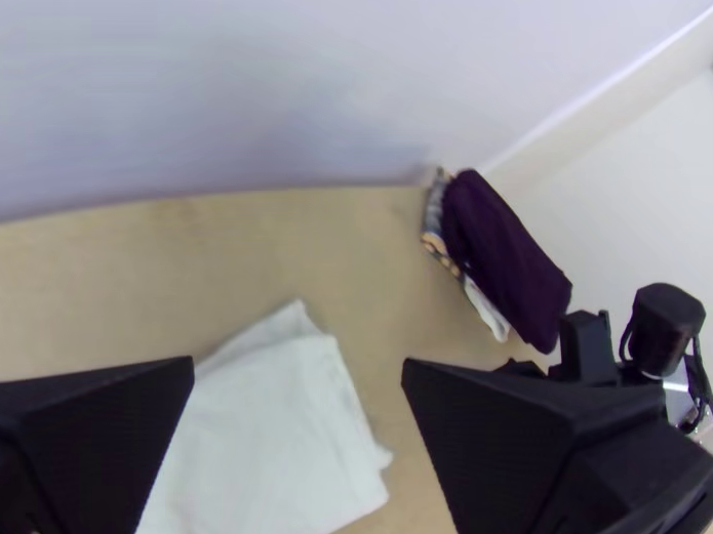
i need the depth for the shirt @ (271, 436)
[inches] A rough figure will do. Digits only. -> 10
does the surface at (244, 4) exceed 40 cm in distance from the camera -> no
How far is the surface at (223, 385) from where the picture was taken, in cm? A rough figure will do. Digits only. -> 26
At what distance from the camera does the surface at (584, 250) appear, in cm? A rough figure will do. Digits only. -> 123
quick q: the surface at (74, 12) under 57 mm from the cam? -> no
